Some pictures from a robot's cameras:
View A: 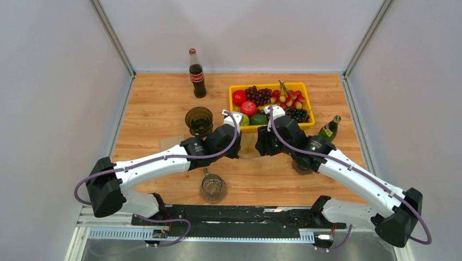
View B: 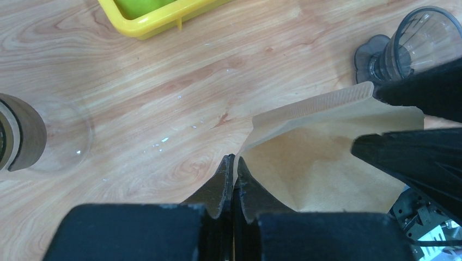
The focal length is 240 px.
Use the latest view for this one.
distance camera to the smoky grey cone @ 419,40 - 30 centimeters
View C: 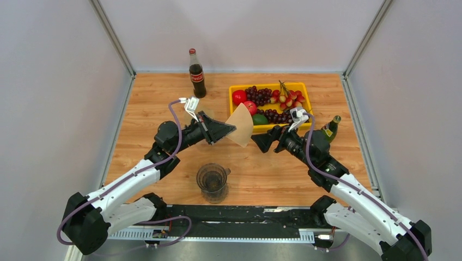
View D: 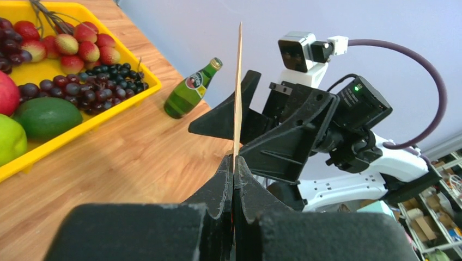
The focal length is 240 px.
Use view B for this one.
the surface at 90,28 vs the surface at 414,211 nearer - the surface at 90,28
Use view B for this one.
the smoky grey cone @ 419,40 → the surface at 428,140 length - 29 centimeters
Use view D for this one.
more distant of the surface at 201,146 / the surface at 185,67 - the surface at 185,67
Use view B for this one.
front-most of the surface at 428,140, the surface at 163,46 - the surface at 428,140
